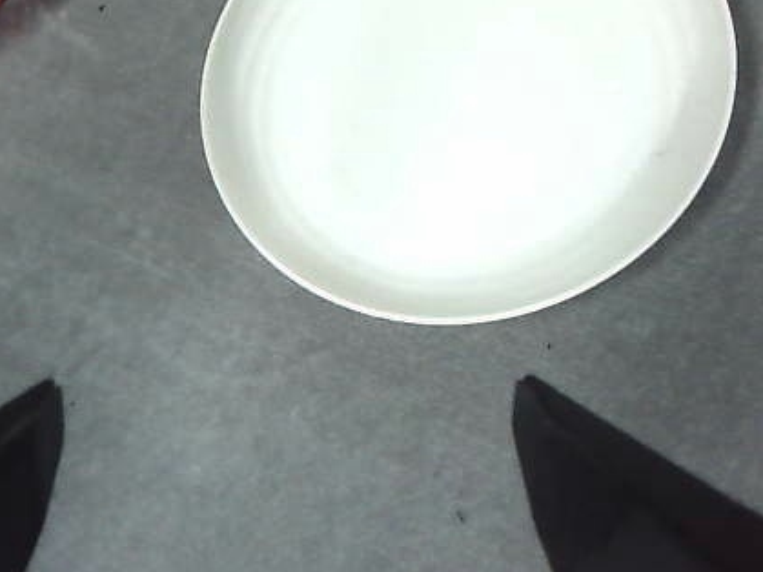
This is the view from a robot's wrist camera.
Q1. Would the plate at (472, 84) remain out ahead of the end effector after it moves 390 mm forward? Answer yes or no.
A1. No

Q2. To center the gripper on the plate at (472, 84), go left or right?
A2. right

